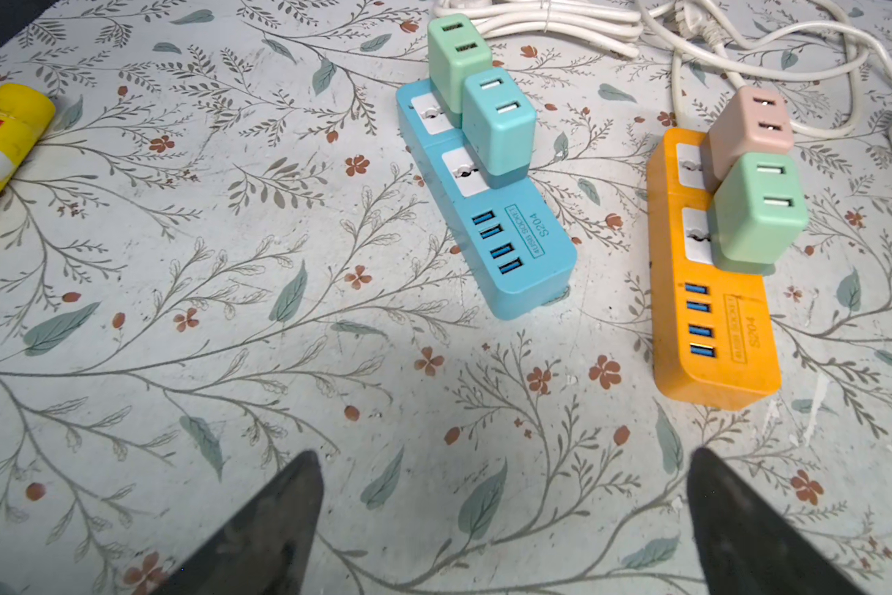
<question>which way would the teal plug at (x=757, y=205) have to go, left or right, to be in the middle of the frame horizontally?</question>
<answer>Left</answer>
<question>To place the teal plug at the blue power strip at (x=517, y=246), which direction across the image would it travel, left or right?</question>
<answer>Left</answer>
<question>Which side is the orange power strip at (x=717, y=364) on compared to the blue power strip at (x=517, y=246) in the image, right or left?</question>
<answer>Right</answer>
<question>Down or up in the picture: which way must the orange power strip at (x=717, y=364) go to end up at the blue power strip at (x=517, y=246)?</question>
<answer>Up</answer>
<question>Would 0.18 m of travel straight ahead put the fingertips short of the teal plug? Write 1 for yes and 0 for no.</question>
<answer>0</answer>
